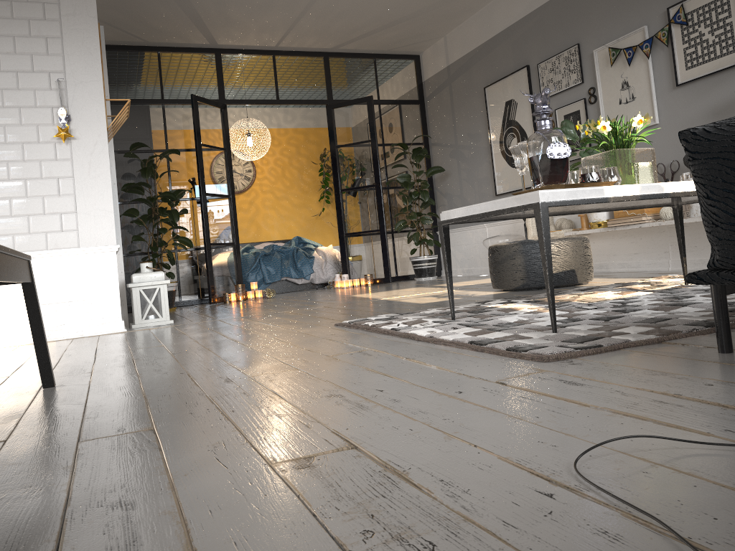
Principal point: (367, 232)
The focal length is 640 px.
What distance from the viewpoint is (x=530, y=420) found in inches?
47.4

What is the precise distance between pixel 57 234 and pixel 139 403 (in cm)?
290

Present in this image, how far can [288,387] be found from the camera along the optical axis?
175 cm

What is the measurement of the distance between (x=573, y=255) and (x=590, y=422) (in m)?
3.33

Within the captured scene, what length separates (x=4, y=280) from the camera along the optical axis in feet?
5.15

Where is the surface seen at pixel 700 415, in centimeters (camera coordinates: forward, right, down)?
(111, 58, 32)

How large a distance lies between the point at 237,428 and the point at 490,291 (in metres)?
3.52

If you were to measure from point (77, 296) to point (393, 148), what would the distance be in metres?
4.51

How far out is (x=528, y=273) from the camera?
4331 millimetres

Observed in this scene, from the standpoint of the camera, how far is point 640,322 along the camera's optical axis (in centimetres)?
223

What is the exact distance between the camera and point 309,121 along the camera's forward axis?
35.2ft

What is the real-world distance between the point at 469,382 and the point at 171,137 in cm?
638

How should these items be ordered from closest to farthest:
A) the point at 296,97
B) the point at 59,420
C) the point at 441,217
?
the point at 59,420
the point at 441,217
the point at 296,97

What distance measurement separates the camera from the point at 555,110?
6.09 metres

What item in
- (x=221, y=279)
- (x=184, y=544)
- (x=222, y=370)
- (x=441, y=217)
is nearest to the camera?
(x=184, y=544)

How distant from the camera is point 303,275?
808 cm

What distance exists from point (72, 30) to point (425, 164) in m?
5.02

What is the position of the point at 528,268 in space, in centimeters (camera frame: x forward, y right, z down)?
(433, 110, 25)

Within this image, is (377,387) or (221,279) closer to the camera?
(377,387)

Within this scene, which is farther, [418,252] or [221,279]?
[418,252]

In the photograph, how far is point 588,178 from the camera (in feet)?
7.71

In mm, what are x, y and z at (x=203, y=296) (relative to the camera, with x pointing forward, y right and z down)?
(7280, -1880, 740)

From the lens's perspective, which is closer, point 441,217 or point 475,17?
point 441,217
